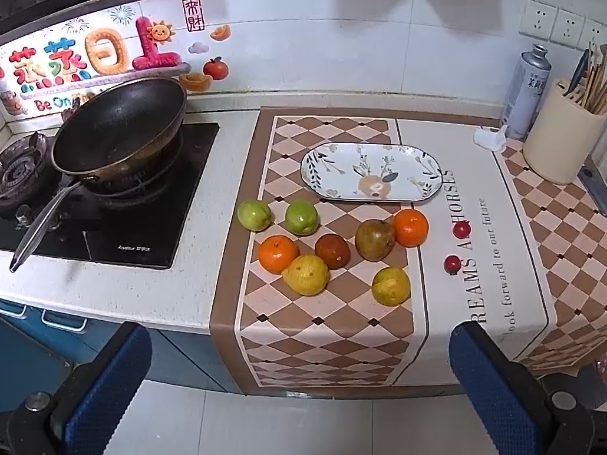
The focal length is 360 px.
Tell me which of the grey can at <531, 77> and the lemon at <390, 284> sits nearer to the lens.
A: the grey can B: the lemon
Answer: B
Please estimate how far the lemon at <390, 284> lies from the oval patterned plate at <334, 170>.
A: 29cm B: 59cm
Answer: A
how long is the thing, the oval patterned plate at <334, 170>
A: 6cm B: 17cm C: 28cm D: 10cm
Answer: C
